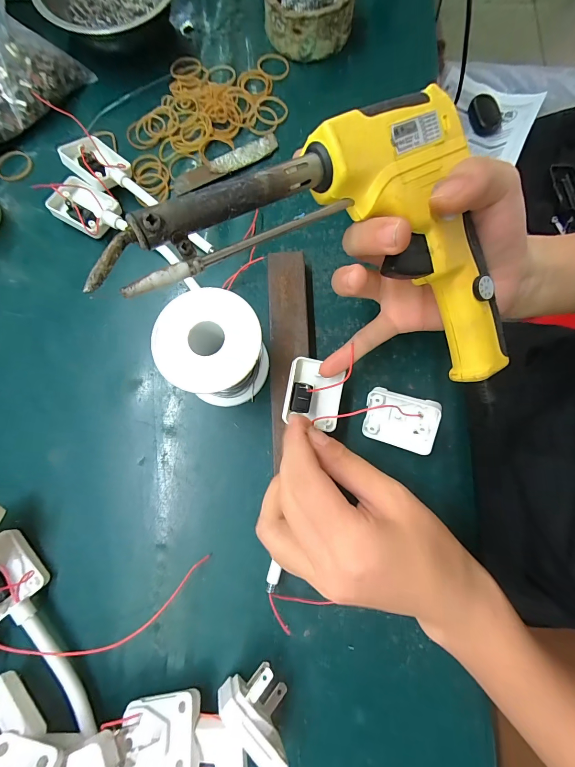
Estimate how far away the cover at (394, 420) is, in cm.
22.5
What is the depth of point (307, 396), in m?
0.216
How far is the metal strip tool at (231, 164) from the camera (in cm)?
29.0
